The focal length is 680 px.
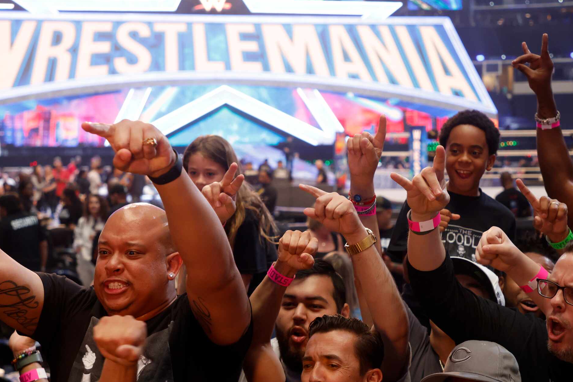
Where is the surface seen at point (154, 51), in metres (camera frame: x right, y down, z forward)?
(-2.51, -2.66, 12.79)

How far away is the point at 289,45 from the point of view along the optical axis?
12785mm

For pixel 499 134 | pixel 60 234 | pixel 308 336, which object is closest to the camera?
pixel 308 336

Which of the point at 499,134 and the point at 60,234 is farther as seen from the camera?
the point at 60,234

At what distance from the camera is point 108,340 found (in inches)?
48.0

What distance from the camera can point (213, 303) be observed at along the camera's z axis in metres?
1.49

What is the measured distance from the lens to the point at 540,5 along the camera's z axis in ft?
67.3

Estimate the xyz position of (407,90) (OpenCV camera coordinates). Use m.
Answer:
(2.21, -1.84, 12.50)

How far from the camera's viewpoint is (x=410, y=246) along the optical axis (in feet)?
6.25

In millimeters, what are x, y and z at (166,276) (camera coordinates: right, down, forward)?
(-300, 213, 1705)

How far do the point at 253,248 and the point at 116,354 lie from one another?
121 cm

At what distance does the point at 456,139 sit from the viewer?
2.79m

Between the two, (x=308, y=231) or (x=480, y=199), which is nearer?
(x=308, y=231)

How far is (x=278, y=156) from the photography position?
564 inches

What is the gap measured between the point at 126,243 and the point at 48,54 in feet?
37.9

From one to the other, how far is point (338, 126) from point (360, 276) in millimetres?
11440

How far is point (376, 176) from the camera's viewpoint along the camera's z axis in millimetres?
12142

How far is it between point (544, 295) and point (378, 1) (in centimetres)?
1291

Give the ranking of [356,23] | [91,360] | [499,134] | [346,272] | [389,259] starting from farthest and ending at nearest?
1. [356,23]
2. [389,259]
3. [499,134]
4. [346,272]
5. [91,360]

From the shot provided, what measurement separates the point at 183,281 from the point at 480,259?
977 mm

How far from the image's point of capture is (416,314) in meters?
2.53

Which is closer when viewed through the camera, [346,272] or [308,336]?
[308,336]

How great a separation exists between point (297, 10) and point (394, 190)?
4039 mm
